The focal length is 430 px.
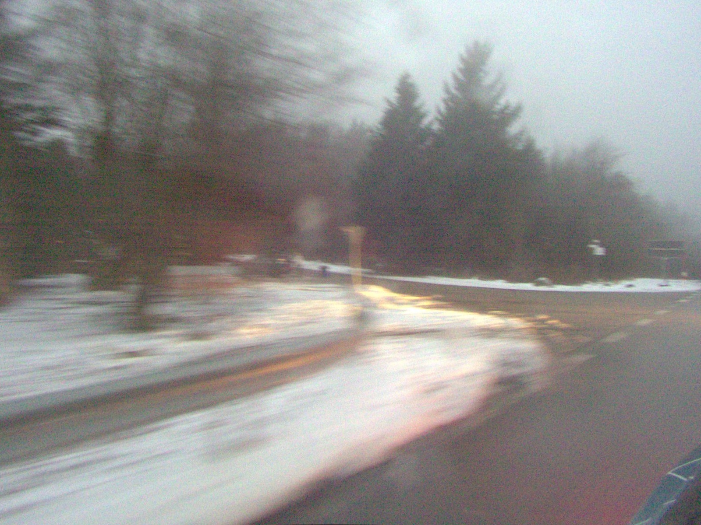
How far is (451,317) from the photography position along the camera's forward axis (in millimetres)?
10414

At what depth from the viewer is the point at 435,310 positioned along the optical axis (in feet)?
38.1

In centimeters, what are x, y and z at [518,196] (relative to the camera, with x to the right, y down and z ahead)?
(1456, -557, 3844)

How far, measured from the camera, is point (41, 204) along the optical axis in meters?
16.5

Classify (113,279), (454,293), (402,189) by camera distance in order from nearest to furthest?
(113,279)
(454,293)
(402,189)

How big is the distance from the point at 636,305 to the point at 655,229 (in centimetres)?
5891

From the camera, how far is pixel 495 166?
1453 inches

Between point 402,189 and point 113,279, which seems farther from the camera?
point 402,189

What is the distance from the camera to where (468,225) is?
37.8m

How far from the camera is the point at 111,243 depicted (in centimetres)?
804

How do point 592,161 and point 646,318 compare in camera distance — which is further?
point 592,161

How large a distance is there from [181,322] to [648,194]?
46.8 m

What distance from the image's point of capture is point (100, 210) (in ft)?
24.0

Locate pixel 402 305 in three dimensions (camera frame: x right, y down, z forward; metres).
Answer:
(1.46, 1.17, 12.35)

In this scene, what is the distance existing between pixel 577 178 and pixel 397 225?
1715 centimetres

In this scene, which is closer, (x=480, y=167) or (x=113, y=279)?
(x=113, y=279)

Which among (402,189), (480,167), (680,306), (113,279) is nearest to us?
(113,279)

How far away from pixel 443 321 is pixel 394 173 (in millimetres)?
31255

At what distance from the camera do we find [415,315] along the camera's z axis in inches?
413

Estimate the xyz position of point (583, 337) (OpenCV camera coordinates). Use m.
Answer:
(4.30, 1.32, 8.23)

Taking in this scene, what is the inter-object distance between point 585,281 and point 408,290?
14.9 m

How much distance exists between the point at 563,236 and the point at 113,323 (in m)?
47.0

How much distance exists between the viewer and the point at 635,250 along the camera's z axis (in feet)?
212
